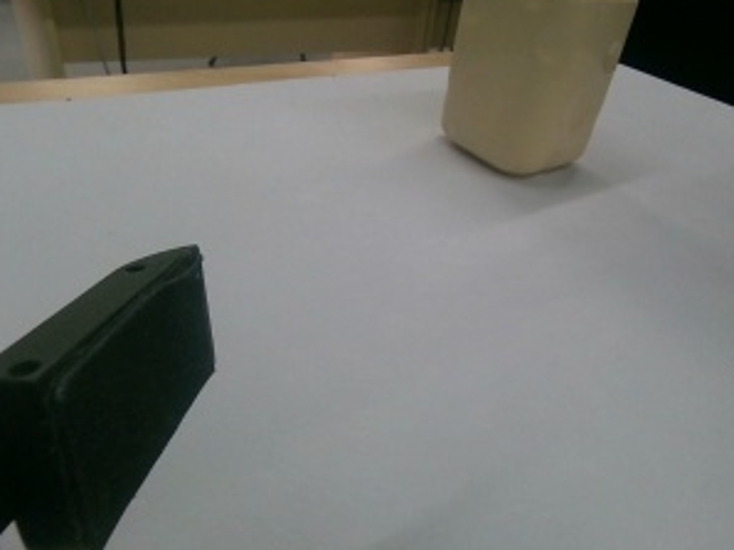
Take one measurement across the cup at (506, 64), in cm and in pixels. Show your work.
Actual size: about 9.9 cm
Edge pixels: (453, 48), (604, 94)
Size in pixels = sqrt((604 - 453)^2 + (94 - 48)^2) = 158 px
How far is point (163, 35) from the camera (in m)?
1.41
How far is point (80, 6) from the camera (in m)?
1.27
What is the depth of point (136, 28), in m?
1.36
